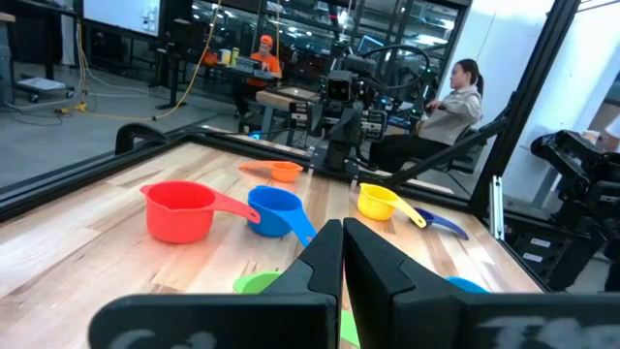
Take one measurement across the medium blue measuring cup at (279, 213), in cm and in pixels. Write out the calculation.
True span ≈ 8.6 cm
Opposite edges: (251, 206), (310, 222)
Apparent span = √((310 − 251)² + (222 − 206)²) = 61 px
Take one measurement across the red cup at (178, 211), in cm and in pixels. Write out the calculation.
True span ≈ 11.3 cm
Opposite edges: (146, 217), (238, 201)
Apparent span = √((238 − 146)² + (217 − 201)²) = 93 px
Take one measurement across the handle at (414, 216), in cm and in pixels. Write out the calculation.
True span ≈ 6.9 cm
Opposite edges: (397, 201), (426, 226)
Apparent span = √((426 − 397)² + (226 − 201)²) = 38 px
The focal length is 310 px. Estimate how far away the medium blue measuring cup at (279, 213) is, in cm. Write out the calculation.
Depth = focal length × true span / apparent span = 310 × 8.6 / 61 = 43.7 cm
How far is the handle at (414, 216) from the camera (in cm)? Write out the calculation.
Depth = focal length × true span / apparent span = 310 × 6.9 / 38 = 56.3 cm
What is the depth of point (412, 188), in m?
0.80
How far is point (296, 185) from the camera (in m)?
0.66
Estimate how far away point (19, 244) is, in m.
0.33
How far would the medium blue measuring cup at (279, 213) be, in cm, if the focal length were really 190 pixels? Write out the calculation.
Depth = focal length × true span / apparent span = 190 × 8.6 / 61 = 26.8 cm
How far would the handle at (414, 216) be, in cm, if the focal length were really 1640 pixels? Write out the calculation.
Depth = focal length × true span / apparent span = 1640 × 6.9 / 38 = 297.8 cm
